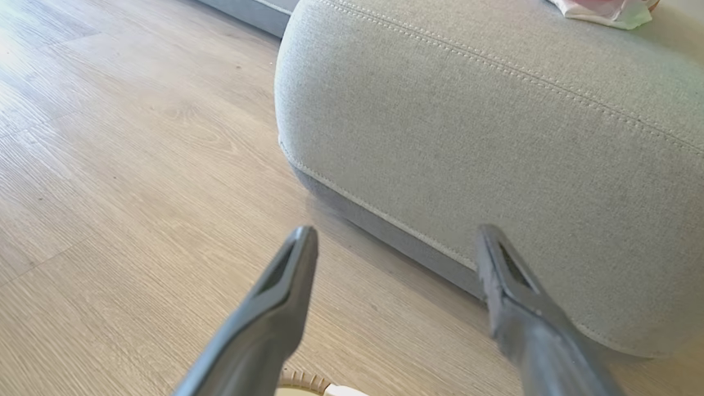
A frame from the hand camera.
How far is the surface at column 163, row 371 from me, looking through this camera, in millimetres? 469 millimetres.
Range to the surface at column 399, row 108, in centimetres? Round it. 42 centimetres or so.
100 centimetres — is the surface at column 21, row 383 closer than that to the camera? Yes.
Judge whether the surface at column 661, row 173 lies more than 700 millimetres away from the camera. No.
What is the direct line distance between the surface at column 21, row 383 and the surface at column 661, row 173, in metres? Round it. Around 0.64 metres.
